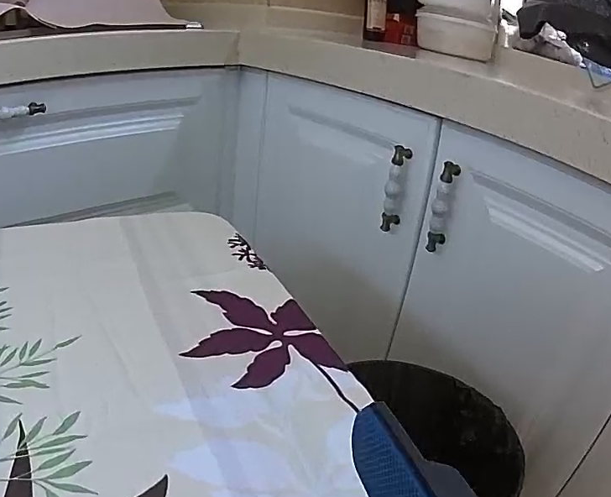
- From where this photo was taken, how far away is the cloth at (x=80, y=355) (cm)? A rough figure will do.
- 31 cm
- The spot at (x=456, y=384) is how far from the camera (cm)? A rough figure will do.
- 62 cm
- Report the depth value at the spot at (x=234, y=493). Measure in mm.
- 236 mm
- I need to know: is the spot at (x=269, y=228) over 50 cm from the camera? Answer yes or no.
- yes
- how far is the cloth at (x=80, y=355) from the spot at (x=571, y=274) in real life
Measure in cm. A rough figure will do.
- 51 cm
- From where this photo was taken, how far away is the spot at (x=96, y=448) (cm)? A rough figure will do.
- 24 cm
